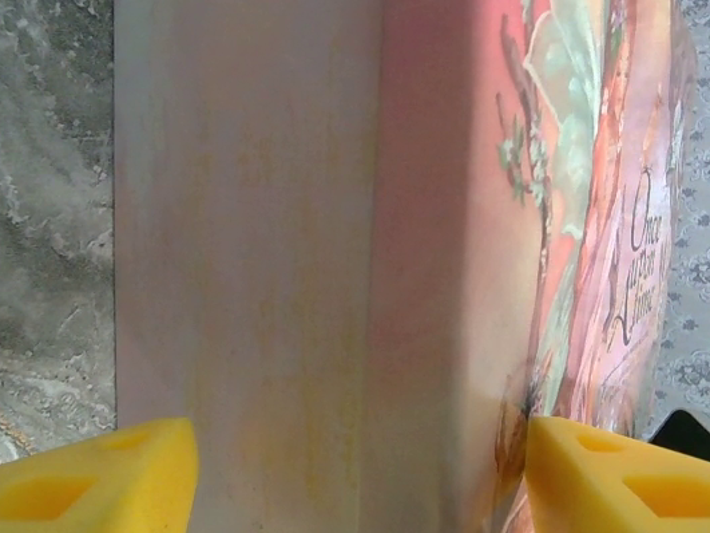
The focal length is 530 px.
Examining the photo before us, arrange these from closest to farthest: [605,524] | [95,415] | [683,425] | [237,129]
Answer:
[605,524] → [237,129] → [95,415] → [683,425]

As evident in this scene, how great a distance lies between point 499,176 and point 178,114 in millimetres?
62

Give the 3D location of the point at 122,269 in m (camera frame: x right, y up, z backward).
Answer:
(-0.052, -0.001, -0.116)

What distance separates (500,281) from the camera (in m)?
0.08

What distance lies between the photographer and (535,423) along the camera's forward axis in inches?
3.48

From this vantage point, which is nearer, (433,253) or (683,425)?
(433,253)

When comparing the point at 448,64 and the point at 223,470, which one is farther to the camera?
the point at 223,470

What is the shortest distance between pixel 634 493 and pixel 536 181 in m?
0.04

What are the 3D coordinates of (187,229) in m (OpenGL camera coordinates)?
(-0.032, 0.007, -0.100)

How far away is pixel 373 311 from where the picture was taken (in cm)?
7.5

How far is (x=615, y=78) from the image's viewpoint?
0.379 feet

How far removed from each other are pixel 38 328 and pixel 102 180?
3.4 centimetres

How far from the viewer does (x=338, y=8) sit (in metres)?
0.07

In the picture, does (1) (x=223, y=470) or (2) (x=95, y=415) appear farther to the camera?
(2) (x=95, y=415)

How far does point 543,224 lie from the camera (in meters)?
0.09

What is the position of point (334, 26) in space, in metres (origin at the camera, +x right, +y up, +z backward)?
(-0.003, 0.035, -0.076)

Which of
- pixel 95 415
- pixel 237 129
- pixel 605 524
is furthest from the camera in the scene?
pixel 95 415

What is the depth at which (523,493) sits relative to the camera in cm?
9.5

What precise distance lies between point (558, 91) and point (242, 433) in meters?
0.08

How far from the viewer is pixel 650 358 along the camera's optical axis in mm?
225

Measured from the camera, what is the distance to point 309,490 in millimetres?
86

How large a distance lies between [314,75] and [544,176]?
40 millimetres

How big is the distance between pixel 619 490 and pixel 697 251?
606 millimetres
